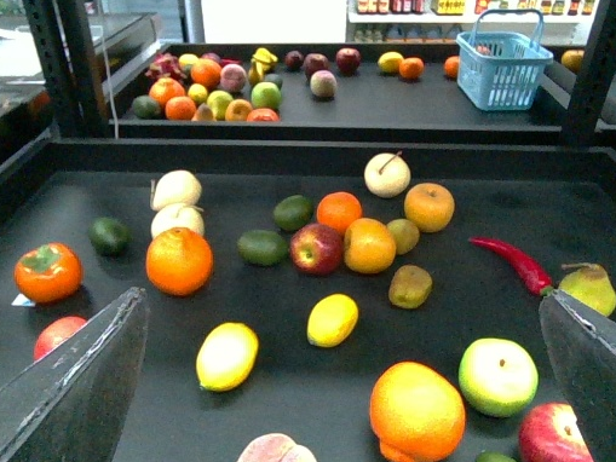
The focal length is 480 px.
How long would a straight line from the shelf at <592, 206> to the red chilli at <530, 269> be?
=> 308 millimeters.
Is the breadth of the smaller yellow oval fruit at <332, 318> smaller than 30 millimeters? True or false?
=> False.
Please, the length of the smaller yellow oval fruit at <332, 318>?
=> 83 millimeters.
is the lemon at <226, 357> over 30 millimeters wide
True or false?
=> True.
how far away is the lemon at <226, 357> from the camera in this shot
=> 564 millimeters.
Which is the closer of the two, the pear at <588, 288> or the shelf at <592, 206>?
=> The pear.
